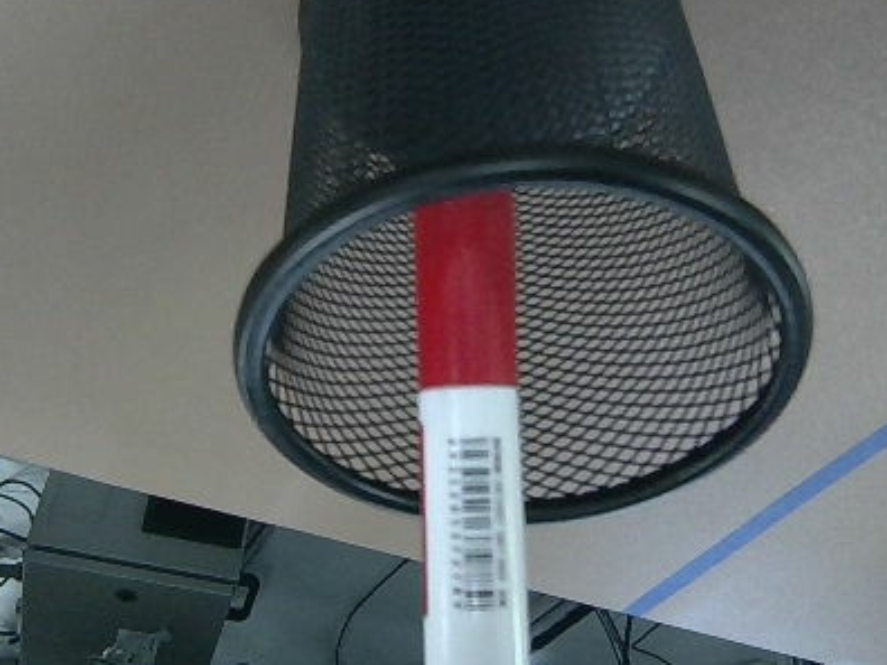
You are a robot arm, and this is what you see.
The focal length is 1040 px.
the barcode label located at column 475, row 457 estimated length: 0.023 m
